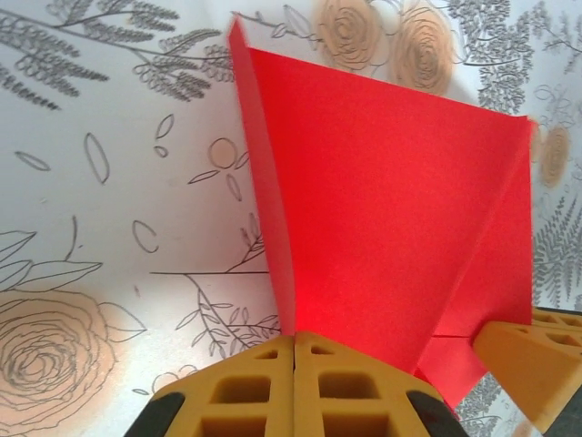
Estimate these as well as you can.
The depth of the red sheet at pixel x=382, y=210 is 12 cm.
The depth of pixel x=556, y=120 is 22 cm.
The depth of pixel x=243, y=77 is 11 cm.
The depth of pixel x=262, y=347 is 8 cm.
The depth of pixel x=162, y=210 is 10 cm.
